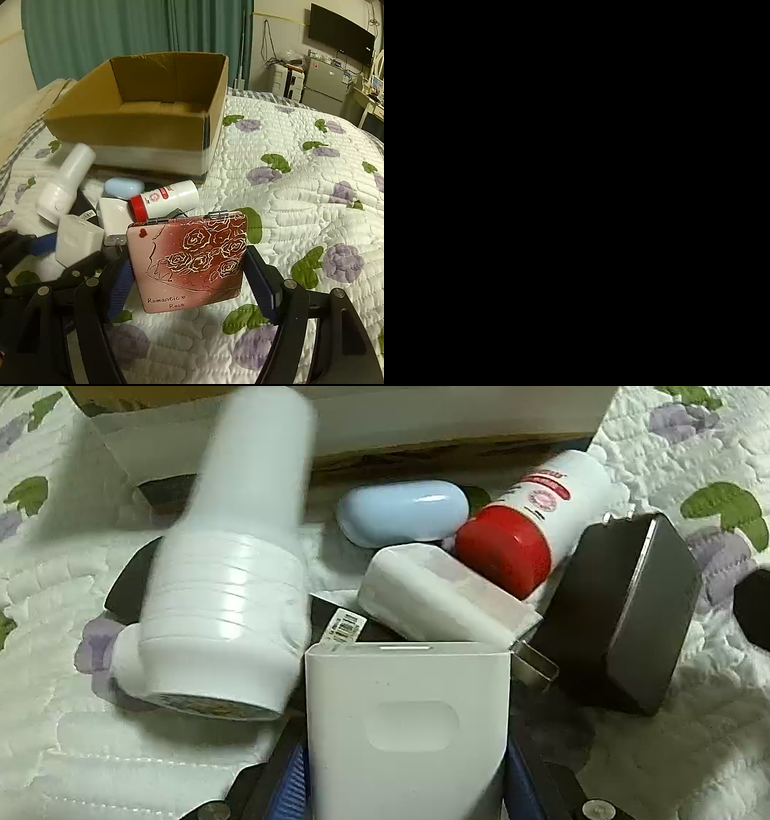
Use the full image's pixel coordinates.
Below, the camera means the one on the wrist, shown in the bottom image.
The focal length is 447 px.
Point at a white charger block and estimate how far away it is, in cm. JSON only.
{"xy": [407, 743], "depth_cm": 9.9}
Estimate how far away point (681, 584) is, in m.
0.14
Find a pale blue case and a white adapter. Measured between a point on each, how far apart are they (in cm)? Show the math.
Pale blue case: pixel (402, 510), depth ≈ 15.8 cm
White adapter: pixel (435, 598), depth ≈ 13.3 cm
Gap across the image ≈ 3.4 cm
Depth gap = 15.8 - 13.3 = 2.5 cm
Total distance = √(gap across the image² + depth gap²) = √(3.4² + 2.5²) = 4.2 cm
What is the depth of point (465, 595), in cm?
13.6
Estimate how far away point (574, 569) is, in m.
0.15
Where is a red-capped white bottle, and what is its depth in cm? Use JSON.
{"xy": [529, 525], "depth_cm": 14.8}
